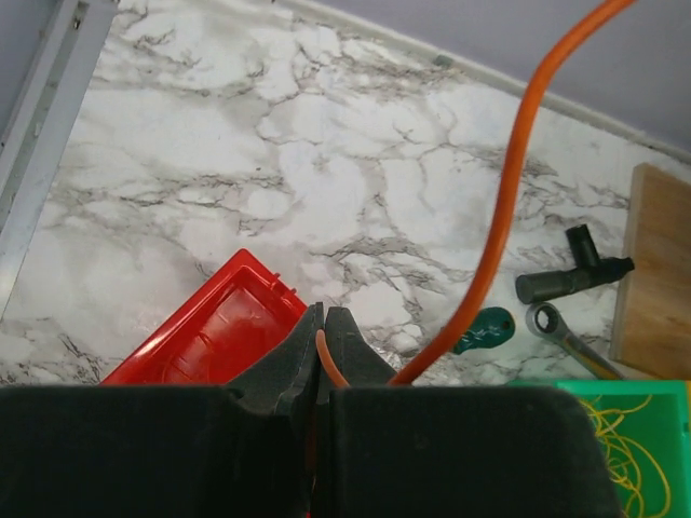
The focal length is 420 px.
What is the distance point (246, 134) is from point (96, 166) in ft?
0.386

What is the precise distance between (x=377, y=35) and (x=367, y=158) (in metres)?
0.130

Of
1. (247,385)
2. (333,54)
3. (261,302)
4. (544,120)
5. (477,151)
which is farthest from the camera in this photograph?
(544,120)

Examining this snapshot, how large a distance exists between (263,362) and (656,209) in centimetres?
50.8

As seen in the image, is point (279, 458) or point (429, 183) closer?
point (279, 458)

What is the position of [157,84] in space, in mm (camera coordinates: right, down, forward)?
(-156, -147, 342)

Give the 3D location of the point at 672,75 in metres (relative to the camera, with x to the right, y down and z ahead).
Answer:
(0.316, -0.185, 0.408)

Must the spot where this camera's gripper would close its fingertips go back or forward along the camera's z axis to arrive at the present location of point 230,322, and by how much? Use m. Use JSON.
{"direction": "forward", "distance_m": 0.173}

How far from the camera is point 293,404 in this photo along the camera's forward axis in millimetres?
65

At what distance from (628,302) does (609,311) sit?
0.020 meters

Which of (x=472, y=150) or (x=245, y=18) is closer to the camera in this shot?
(x=245, y=18)

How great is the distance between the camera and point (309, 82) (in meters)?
0.380

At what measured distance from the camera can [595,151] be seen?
45.9 centimetres

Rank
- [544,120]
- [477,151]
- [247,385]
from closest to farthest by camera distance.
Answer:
[247,385]
[477,151]
[544,120]

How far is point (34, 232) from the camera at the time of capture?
30.4cm

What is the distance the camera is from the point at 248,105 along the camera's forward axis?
14.19 inches

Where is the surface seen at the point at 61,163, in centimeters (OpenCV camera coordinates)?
(-21.5, -7.5, 31.3)

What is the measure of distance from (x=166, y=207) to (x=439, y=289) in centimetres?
23.9

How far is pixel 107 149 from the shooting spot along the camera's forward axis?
1.061ft

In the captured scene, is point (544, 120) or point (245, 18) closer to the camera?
point (245, 18)

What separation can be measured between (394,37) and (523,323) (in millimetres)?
304

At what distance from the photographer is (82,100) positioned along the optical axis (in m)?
0.326

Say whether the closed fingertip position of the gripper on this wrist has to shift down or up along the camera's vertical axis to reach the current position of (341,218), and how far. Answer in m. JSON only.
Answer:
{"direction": "up", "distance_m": 0.058}

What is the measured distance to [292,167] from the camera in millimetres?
362

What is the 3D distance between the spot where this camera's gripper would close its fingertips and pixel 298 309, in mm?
119

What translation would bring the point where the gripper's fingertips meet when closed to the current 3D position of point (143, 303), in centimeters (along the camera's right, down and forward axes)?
(-14.6, 1.1, 16.3)

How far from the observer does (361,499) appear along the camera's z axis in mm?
29
